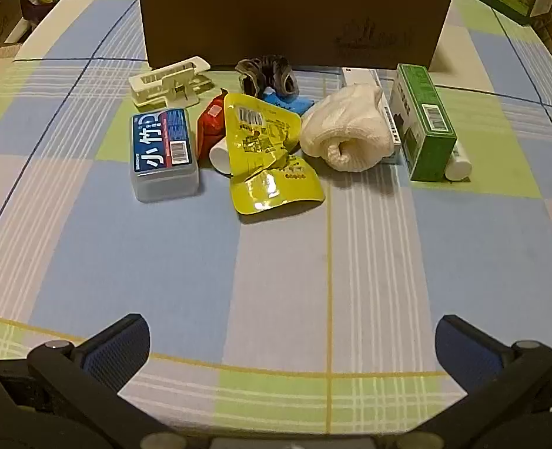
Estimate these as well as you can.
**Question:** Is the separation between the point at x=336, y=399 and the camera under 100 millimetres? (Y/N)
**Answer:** N

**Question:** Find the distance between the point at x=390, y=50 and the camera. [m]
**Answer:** Looks like 0.478 metres.

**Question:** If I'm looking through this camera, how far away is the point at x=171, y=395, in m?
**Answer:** Depth: 0.266 metres.

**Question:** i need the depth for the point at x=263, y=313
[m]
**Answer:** 0.306 metres, roughly.

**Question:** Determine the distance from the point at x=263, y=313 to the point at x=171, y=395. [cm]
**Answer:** roughly 8.7 centimetres

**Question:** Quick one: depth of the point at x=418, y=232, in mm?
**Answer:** That's 357 millimetres.

